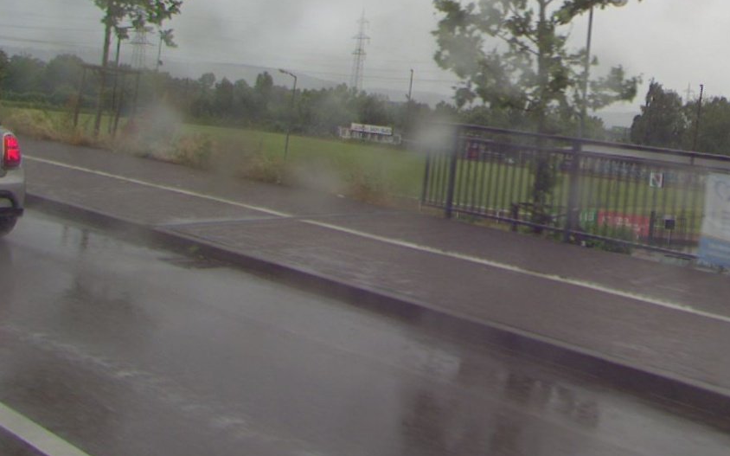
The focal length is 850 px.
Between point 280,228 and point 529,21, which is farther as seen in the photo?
point 529,21

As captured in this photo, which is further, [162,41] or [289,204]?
[162,41]

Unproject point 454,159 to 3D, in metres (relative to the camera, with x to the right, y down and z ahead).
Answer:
(1.26, -0.92, 11.99)

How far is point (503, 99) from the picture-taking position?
36.9 feet

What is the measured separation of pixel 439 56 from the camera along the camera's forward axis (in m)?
13.0

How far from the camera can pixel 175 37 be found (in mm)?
20350

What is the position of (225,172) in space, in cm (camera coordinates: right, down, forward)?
(-229, -93, 1522)

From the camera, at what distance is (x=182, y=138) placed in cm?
1896

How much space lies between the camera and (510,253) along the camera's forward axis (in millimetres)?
9496

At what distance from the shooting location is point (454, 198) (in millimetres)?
11974

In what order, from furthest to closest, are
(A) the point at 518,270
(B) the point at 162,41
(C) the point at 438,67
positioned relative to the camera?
(B) the point at 162,41 > (C) the point at 438,67 > (A) the point at 518,270

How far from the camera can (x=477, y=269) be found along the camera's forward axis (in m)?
8.52

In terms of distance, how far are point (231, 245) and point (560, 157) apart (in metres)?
5.39

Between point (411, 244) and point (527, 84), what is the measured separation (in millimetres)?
4068

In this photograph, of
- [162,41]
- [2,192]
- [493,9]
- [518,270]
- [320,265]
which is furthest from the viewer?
[162,41]

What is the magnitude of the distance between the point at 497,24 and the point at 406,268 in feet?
16.9

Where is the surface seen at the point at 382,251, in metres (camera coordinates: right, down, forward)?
(0.22, 0.23, 9.21)

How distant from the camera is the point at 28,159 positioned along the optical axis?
25.7 feet

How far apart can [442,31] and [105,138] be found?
345 inches

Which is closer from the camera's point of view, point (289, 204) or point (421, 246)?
point (421, 246)

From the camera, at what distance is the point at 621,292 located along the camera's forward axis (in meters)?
7.69

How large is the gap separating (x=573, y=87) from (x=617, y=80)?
3.67 feet

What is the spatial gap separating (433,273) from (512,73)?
4.74 m
